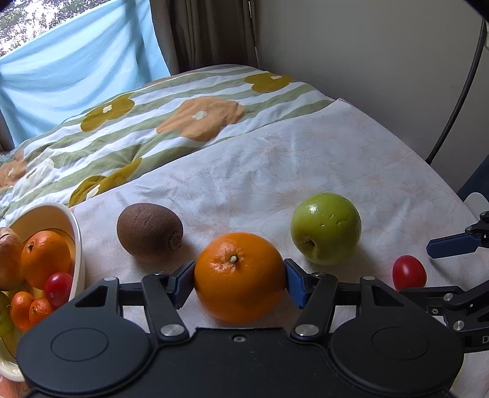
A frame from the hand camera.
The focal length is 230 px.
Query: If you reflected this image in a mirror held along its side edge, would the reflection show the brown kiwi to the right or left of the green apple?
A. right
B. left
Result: A.
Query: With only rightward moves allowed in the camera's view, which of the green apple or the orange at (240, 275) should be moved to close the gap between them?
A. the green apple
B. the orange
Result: B.
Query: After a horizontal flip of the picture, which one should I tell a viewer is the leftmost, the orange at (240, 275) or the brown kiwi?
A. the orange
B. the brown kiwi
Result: A.
